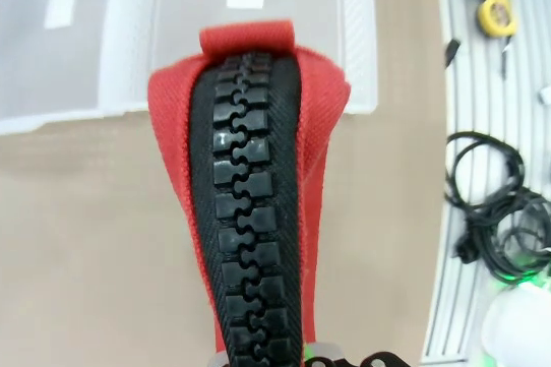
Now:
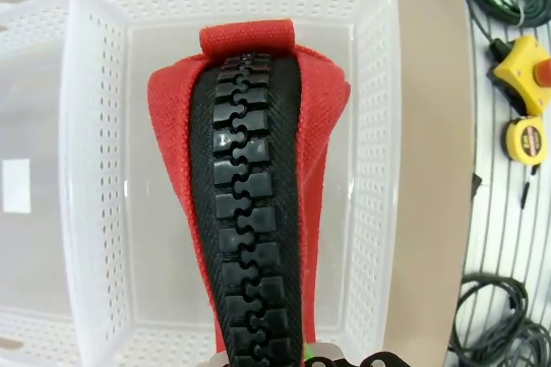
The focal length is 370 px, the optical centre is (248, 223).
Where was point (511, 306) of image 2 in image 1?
[510, 171]
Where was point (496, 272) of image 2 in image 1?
[489, 135]
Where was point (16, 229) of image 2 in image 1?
[53, 41]
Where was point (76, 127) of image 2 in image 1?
out of view
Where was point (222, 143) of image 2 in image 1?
moved
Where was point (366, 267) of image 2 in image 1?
[357, 24]
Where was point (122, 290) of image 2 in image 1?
[145, 66]
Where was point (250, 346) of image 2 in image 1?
on the gripper
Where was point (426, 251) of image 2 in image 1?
[411, 47]
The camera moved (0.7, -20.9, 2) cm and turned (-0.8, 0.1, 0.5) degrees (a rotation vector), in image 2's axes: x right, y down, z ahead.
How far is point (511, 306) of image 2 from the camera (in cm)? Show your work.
Same point in image 1: (510, 171)
Lens distortion: too large to triangulate
Depth ≈ 43.8 cm
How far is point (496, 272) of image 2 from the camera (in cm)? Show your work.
Same point in image 1: (489, 135)
Lens distortion: too large to triangulate
Depth ≈ 43.5 cm
